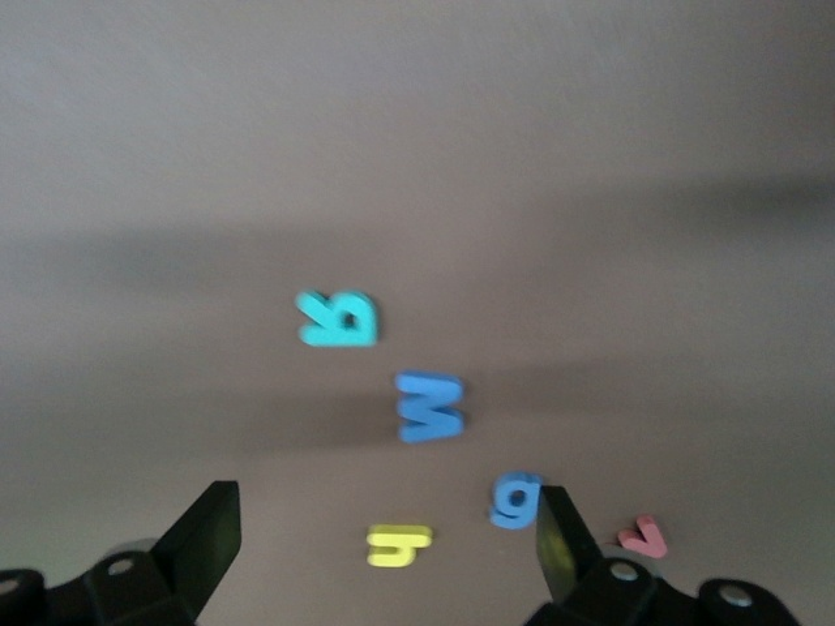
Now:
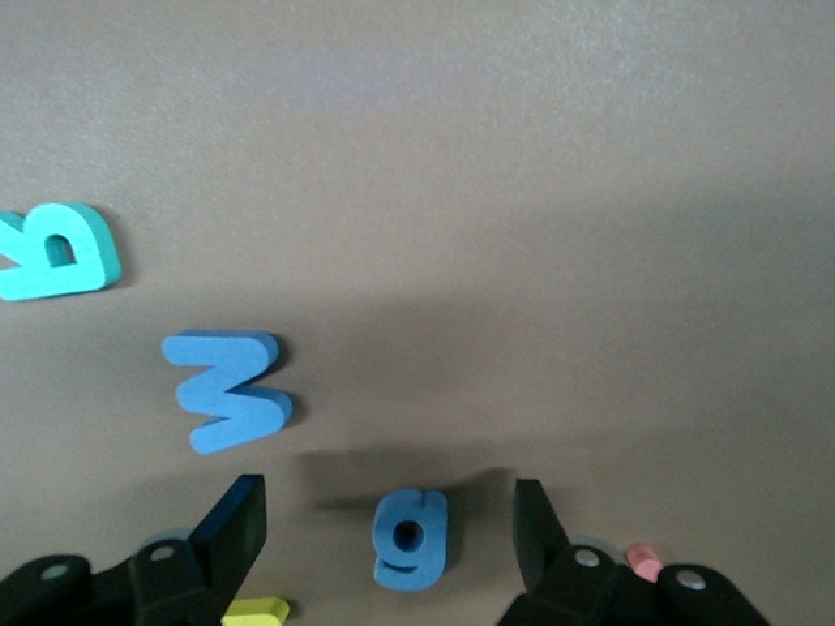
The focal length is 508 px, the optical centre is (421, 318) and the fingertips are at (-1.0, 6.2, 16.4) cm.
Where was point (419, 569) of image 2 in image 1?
[520, 517]
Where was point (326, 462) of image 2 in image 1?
[476, 452]
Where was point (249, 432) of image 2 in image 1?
[438, 433]
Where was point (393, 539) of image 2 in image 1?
[506, 499]
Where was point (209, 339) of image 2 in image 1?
[426, 380]
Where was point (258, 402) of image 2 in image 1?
[447, 417]
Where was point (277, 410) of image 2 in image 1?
[456, 422]
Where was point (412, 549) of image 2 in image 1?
[517, 505]
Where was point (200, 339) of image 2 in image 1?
[421, 379]
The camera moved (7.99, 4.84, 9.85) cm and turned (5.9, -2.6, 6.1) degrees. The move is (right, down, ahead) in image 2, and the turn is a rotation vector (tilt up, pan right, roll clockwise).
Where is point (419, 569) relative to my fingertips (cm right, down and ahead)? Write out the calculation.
In image 1: (520, 517)
Lens distortion: small
With the camera's turn undone = (520, 517) rotated by (-5.9, 2.6, -6.1) degrees = (574, 569)
Parallax in x = 574 − 419 = 155 px
Pixels from centre = 574 − 421 = 153 px
Depth = (focal length × move right − pixels from centre × move ahead) / parallax = (508 × 7.99 − 153 × 9.85) / 155 = (4058.92 − 1507.05) / 155 = 2551.87 / 155 = 16.5 cm
Right of the camera = (x − centre x) × depth / focal length = (419 − 421) × 16.5 / 508 = -0.1 cm
Down from the camera = (y − centre y) × depth / focal length = (569 − 318) × 16.5 / 508 = 8.2 cm
From the fingertips = (right, down, depth) − fingertips = (-0.1, 8.2, 16.5) − (-1.0, 6.2, 16.4) = (0.9, 2.0, 0.1) cm
Between the fingers? no
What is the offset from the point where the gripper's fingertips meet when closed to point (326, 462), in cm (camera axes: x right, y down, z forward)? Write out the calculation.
In image 1: (476, 452)
Lens distortion: small
With the camera's turn undone = (476, 452) rotated by (-5.9, 2.6, -6.1) degrees = (519, 503)
Parallax in x = 519 − 326 = 193 px
Pixels from centre = 519 − 421 = 98 px
Depth = (focal length × move right − pixels from centre × move ahead) / parallax = (508 × 7.99 − 98 × 9.85) / 193 = (4058.92 − 965.3) / 193 = 3093.62 / 193 = 16.0 cm
Right of the camera = (x − centre x) × depth / focal length = (326 − 421) × 16.0 / 508 = -3.0 cm
Down from the camera = (y − centre y) × depth / focal length = (462 − 318) × 16.0 / 508 = 4.5 cm
From the fingertips = (right, down, depth) − fingertips = (-3.0, 4.5, 16.0) − (-1.0, 6.2, 16.4) = (-2.0, -1.7, -0.4) cm
Between the fingers? maybe
